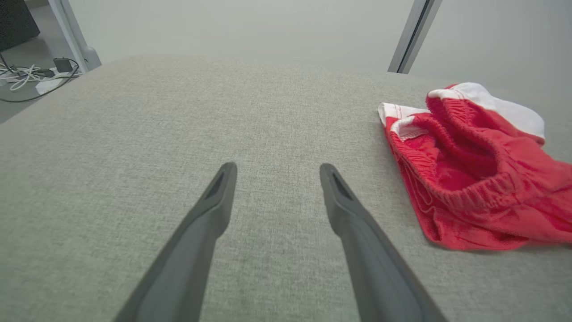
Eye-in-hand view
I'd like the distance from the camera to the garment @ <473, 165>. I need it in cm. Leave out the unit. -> 14.8
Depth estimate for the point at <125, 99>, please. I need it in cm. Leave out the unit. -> 24.5
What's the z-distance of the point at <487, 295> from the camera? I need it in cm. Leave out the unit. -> 12.0
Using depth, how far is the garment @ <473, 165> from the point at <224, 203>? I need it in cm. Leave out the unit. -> 16.8
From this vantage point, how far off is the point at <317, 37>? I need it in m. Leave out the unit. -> 0.615
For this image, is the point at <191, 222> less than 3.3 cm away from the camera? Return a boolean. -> False
